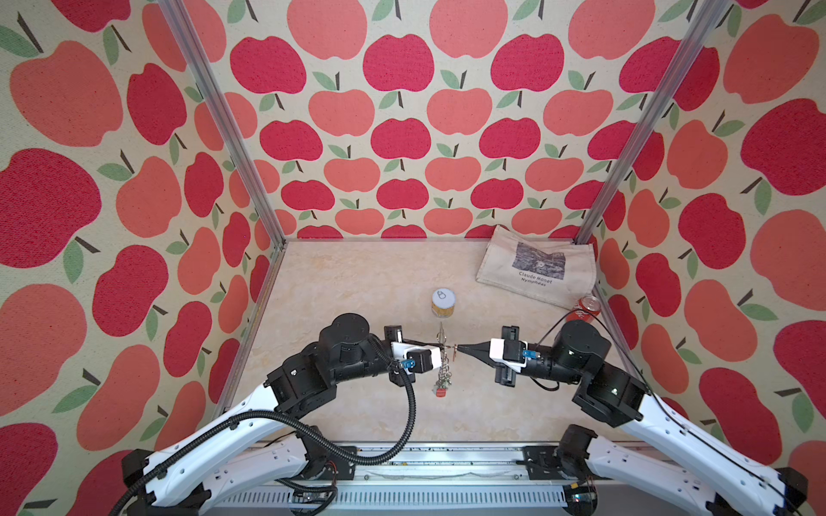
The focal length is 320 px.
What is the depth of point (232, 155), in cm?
97.2
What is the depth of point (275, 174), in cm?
106.8
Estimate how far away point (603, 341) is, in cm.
46.4
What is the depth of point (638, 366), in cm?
94.8
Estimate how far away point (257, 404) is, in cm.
45.1
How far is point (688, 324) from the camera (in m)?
0.773
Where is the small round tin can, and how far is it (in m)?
(443, 300), 0.995 m
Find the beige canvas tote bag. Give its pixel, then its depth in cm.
(560, 272), 101.9 cm
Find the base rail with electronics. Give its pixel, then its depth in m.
(355, 479), 0.743 m
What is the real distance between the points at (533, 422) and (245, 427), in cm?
68.7
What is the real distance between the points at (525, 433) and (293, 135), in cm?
106.5
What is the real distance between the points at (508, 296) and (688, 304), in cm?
46.1
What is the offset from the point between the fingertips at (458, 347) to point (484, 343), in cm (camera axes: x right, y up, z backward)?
4.3, 1.3, 2.0
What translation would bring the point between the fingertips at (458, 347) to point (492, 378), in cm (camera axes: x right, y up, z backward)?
6.1, -5.5, 0.4
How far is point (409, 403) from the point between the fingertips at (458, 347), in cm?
17.2
